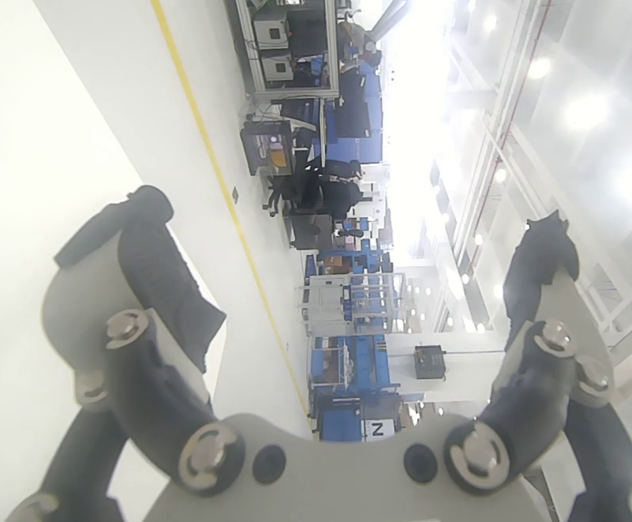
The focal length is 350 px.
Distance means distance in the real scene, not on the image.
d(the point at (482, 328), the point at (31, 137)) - 8.16m
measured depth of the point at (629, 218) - 4.32m
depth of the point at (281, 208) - 4.84m
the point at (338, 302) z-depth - 6.58m
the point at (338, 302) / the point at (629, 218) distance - 4.64m
